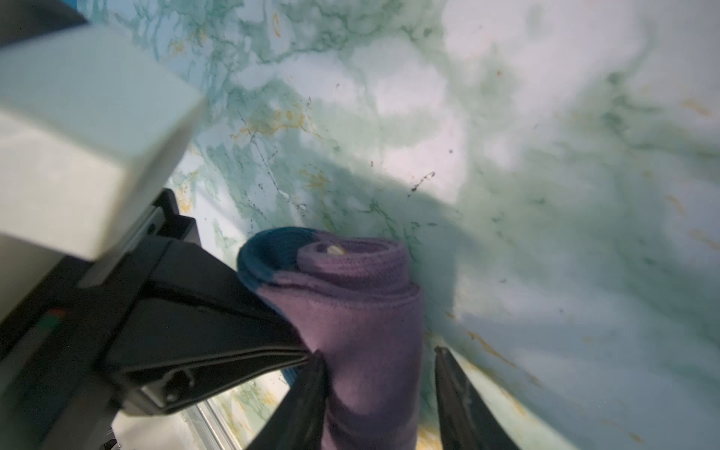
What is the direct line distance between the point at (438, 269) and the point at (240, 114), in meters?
approximately 0.157 m
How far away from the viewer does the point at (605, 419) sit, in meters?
approximately 0.080 m
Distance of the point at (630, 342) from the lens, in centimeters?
approximately 7.5 cm
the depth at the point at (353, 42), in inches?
approximately 4.4 in
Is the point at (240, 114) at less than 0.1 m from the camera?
no
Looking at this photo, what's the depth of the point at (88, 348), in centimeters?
approximately 7.3 cm
